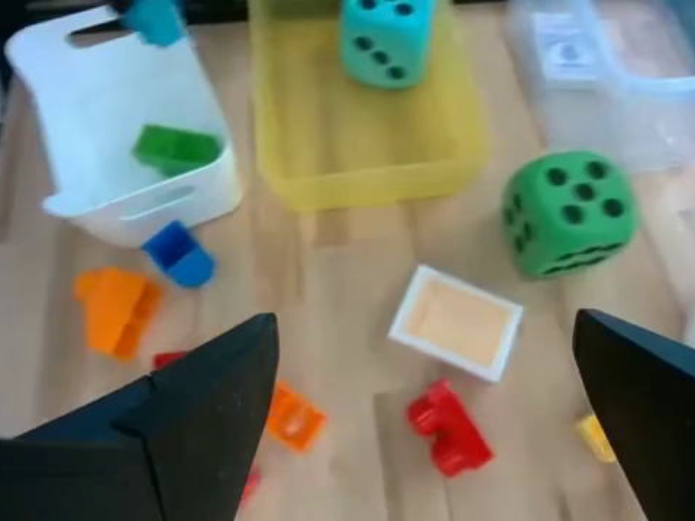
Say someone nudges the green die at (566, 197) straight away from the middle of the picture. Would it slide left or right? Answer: right
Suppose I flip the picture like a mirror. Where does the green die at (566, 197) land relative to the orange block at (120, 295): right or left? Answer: left
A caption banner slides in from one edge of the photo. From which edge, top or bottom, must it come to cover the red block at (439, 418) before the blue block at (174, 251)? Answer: bottom
